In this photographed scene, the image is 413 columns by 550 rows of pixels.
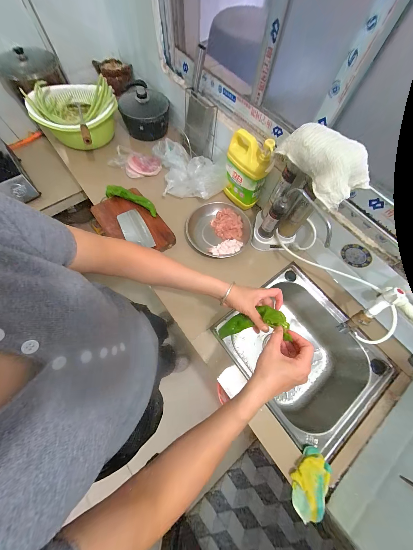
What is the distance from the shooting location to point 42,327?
0.175 meters

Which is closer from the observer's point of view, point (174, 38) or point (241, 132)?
point (241, 132)

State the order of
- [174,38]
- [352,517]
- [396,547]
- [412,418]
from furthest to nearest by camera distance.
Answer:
[174,38] > [412,418] > [352,517] > [396,547]

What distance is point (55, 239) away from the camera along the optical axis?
245 millimetres

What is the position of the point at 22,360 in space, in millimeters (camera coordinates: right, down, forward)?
(-153, 72, 158)

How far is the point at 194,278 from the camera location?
395 millimetres

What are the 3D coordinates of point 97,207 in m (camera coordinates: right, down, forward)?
(-0.393, -0.244, 0.685)

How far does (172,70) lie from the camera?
2.431 ft

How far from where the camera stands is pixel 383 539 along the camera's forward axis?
0.324 m

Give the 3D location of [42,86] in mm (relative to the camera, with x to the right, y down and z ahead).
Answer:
(-621, -716, 719)

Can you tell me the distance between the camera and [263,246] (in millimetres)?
653

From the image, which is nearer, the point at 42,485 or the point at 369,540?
the point at 42,485

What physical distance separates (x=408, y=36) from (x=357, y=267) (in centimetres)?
45.4

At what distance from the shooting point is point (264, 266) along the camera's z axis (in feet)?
2.201

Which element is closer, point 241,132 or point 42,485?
point 42,485

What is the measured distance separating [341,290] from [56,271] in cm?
73.2

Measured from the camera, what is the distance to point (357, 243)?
1.670 feet

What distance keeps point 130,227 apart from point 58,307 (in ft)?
1.705

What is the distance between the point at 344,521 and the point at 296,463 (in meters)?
0.104

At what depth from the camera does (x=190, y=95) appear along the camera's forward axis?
26.25 inches

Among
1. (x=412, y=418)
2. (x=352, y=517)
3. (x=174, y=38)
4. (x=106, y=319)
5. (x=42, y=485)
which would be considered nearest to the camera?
(x=42, y=485)

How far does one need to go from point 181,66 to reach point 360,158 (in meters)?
0.710

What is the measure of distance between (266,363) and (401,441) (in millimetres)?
443
